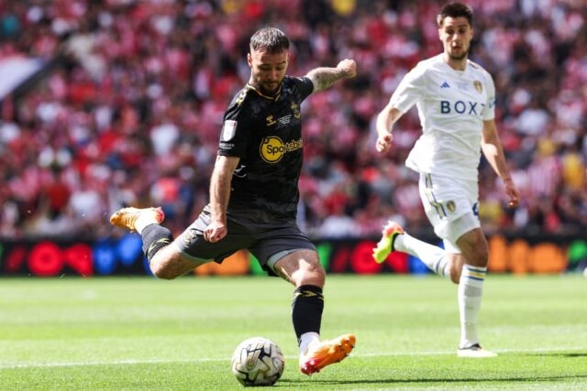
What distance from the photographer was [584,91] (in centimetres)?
5512

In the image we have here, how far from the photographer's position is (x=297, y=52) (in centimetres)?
5766

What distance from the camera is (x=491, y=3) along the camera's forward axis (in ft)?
195

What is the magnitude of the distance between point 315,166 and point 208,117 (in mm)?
3159

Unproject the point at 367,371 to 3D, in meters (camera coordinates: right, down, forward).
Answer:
(0.52, 1.23, 17.17)

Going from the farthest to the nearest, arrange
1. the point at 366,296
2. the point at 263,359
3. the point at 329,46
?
the point at 329,46 > the point at 366,296 > the point at 263,359

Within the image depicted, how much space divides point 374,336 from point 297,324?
7.74m

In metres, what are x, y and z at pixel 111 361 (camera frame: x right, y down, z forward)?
(-1.41, 1.29, 19.05)

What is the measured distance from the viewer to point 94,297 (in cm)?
3781

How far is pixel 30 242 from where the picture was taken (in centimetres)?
4862

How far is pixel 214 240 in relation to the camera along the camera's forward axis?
51.5 ft

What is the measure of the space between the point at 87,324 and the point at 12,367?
910cm

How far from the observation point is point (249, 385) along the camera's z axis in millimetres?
15578

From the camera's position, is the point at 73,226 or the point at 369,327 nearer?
the point at 369,327

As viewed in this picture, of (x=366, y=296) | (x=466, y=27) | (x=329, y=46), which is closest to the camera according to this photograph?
(x=466, y=27)

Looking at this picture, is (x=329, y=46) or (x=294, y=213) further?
(x=329, y=46)

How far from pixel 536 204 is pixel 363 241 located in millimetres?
3794

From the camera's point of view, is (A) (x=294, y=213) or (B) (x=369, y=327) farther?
(B) (x=369, y=327)

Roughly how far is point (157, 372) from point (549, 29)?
42188 mm

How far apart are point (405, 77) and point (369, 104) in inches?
1362

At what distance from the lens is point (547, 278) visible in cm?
4722

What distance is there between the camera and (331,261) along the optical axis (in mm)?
50219

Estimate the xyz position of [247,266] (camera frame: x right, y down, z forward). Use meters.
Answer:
(-0.94, 1.46, 50.34)
